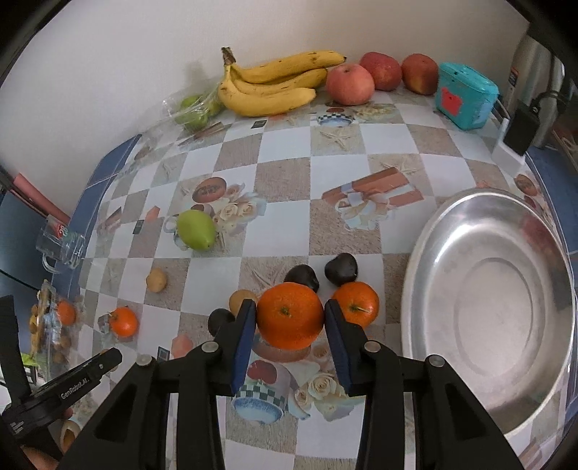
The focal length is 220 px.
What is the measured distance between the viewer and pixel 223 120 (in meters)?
0.34

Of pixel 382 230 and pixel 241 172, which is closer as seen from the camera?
pixel 382 230

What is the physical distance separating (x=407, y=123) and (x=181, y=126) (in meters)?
0.43

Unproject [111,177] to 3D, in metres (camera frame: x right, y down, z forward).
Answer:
(-0.441, -0.178, 0.404)

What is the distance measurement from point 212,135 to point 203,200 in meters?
0.14

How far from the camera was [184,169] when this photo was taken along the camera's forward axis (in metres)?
0.30

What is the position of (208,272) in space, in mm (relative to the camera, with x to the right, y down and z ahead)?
(-82, 25, 219)

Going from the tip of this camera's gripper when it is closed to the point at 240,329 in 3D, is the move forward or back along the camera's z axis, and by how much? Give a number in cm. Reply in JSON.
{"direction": "back", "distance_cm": 4.3}

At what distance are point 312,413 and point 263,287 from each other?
0.392 feet

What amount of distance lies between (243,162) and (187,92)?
1.006 ft

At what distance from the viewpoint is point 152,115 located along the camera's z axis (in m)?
0.42

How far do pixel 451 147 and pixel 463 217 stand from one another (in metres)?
0.12

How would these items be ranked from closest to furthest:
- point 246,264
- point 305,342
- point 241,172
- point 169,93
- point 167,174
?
point 305,342 → point 246,264 → point 241,172 → point 167,174 → point 169,93

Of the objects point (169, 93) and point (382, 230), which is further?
point (169, 93)

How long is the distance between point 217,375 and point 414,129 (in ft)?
1.05

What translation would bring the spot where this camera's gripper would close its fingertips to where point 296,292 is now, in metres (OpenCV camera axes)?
(0.004, -0.012, -0.009)

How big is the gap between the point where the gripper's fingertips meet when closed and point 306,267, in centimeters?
5.3

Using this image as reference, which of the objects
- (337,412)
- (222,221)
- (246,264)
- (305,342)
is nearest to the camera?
(305,342)

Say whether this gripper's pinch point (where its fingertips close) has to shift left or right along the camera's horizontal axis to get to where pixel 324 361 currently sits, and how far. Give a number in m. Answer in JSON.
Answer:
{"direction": "right", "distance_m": 0.028}

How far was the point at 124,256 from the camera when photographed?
26.9 cm

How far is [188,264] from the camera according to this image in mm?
230

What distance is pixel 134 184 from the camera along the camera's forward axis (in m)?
0.33

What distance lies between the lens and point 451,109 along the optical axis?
20.7 cm

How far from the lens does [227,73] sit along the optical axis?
0.28 metres

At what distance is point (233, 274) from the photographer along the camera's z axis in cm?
21.1

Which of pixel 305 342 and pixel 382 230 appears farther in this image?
pixel 382 230

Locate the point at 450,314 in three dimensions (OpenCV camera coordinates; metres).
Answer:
(0.137, 0.056, 0.144)
